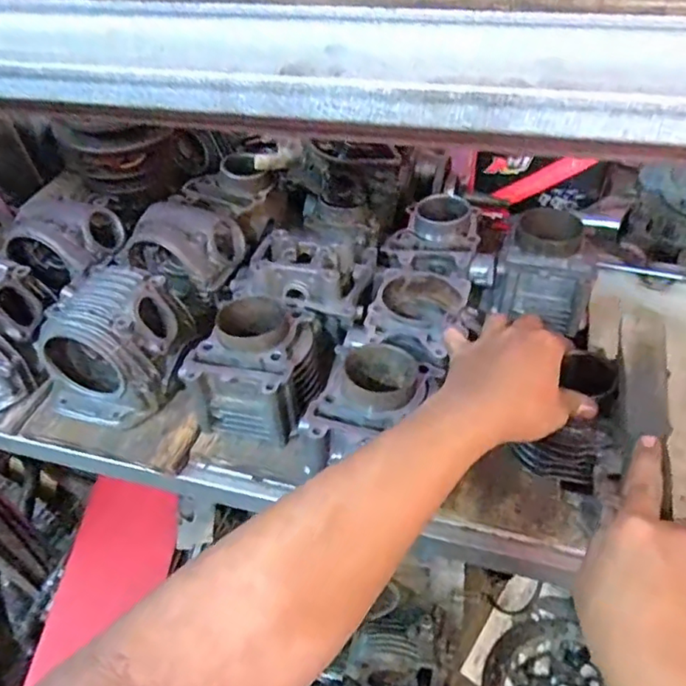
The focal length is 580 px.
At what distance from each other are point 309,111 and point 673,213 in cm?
59.1

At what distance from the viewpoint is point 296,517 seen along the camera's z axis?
31.9 centimetres

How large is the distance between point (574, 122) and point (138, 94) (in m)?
0.171

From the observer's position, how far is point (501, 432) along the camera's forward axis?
37.9 cm

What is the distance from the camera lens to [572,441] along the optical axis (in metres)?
0.487

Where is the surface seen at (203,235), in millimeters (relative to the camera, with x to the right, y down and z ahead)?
(-149, -115, 627)

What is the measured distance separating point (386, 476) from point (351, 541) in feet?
0.143

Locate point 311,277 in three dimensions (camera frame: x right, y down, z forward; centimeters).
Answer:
(-3.2, -6.6, 59.4)

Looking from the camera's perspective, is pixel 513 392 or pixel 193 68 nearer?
pixel 193 68

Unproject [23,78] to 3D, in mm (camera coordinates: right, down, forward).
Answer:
(-133, -110, 243)

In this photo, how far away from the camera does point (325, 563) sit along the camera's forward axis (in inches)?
12.02

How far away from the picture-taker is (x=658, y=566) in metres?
0.314

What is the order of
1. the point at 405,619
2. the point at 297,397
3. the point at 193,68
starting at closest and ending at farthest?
the point at 193,68 < the point at 297,397 < the point at 405,619

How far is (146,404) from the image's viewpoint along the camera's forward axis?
0.560 metres

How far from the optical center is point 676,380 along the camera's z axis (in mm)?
580

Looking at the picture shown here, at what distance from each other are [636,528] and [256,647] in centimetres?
21.7

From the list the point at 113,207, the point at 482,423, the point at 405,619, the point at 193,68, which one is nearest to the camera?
the point at 193,68

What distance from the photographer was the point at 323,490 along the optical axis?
0.334 m

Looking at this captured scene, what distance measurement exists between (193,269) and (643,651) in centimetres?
50.6

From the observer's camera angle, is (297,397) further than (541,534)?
Yes

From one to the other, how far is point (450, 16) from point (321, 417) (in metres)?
0.323

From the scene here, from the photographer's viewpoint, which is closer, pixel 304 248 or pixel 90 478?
pixel 304 248

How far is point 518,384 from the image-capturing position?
38.9cm
